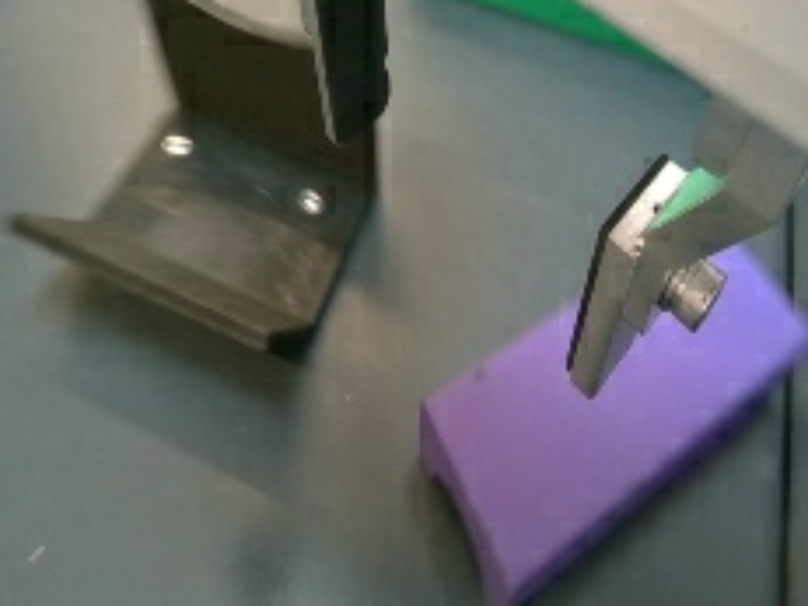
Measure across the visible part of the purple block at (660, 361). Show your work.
Physical span ≈ 14.9 cm
Endpoints: (461, 511), (769, 280)
Apparent span = √((769 - 461)² + (511 - 280)²) = 385 px
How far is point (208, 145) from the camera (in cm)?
28.3
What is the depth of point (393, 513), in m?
0.214
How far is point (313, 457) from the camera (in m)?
0.222
